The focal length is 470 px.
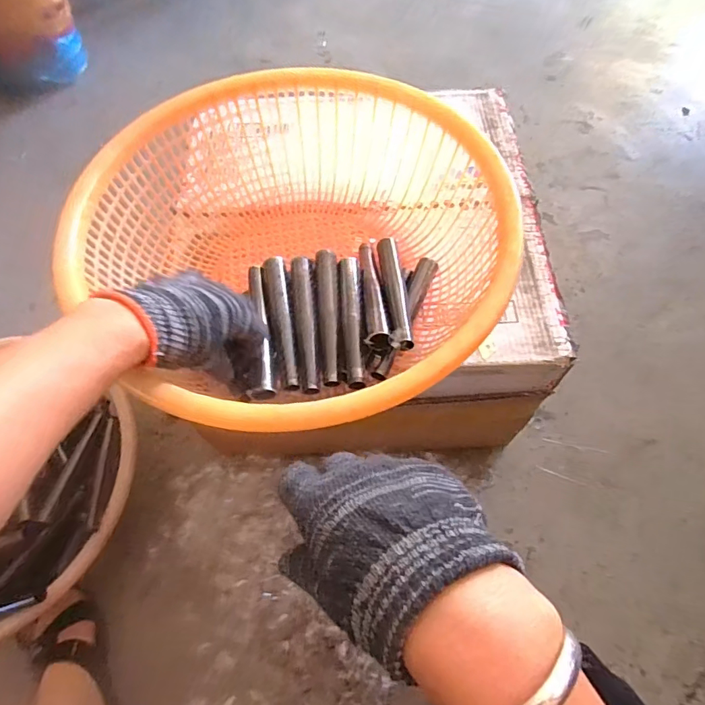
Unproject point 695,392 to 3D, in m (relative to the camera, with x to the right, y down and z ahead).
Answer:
(0.538, 0.063, 0.742)

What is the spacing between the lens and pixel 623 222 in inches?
35.86

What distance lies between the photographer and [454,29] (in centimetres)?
121.0

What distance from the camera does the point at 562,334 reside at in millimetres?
500

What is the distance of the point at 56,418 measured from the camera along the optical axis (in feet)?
0.844

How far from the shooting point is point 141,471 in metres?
0.726

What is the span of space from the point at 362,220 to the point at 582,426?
475mm

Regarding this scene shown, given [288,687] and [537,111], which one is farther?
[537,111]

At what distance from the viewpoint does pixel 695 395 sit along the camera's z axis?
0.741 metres

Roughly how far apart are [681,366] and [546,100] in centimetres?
69.6

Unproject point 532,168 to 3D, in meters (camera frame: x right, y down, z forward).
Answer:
(0.370, -0.378, 0.970)

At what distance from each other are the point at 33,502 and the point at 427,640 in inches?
22.46

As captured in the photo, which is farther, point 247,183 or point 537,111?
point 537,111

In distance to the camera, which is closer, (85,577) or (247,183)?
(247,183)

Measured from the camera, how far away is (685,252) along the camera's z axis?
33.61 inches

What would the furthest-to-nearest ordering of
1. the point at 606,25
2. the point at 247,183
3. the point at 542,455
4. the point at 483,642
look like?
the point at 606,25 > the point at 542,455 > the point at 247,183 > the point at 483,642

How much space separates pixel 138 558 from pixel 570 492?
0.639 m

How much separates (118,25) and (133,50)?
0.402ft

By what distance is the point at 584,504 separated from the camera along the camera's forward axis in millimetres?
697

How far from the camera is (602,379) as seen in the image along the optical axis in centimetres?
76.0

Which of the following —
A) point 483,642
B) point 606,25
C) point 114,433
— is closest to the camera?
point 483,642

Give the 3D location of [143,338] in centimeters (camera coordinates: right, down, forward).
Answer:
(-13.7, -0.9, 31.1)

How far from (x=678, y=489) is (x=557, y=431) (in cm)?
18.0
